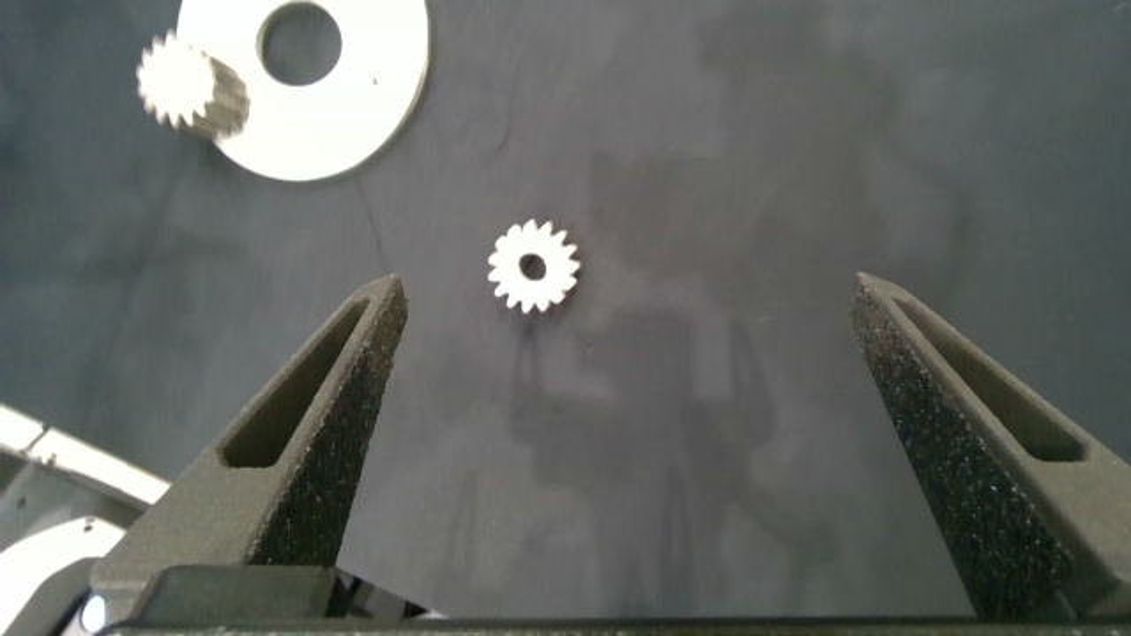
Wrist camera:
Question: To pick up the gear @ (536, 265), how wide is it across, in inches?
Answer: Around 1.6 inches.

Question: camera to the gear @ (536, 265) distance pls
[inches]
Answer: Around 11.2 inches.

